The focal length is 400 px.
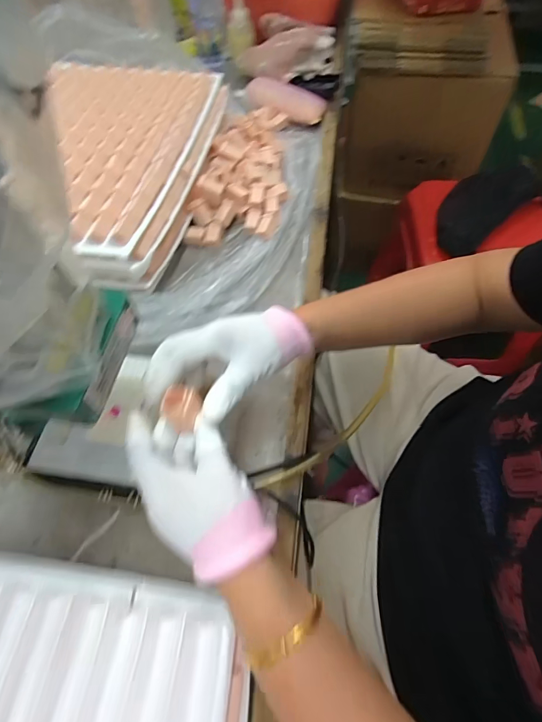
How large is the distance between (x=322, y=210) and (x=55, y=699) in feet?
1.808

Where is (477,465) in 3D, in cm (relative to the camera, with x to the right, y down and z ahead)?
(16.1, 7.7, 32.0)

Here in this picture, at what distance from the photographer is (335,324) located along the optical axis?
14.62 inches

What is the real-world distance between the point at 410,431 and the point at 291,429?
0.594 ft

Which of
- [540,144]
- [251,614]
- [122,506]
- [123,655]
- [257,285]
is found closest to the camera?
[251,614]

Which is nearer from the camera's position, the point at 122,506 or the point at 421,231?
the point at 122,506

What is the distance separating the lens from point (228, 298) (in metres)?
0.503

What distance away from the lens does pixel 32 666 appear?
0.339 metres

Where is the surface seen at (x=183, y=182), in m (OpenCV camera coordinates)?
(-0.120, -0.250, 0.521)

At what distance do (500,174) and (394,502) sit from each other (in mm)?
682

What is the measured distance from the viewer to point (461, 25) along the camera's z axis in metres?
0.686

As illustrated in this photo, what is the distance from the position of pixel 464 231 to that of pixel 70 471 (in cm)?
73.0

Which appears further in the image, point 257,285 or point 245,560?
point 257,285

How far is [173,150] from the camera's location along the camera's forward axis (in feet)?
1.687

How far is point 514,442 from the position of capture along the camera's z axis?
288mm

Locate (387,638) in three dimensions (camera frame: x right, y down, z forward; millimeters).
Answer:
(112, 256, 421)

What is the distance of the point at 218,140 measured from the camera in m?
0.594

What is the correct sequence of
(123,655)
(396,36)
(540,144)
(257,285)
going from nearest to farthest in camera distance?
(123,655) < (257,285) < (396,36) < (540,144)

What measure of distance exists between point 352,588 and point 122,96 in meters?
0.718

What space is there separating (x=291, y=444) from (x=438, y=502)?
0.480 feet

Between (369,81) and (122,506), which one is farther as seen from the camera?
(369,81)

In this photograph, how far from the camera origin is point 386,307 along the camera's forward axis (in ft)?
1.246

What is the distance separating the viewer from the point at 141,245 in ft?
1.542
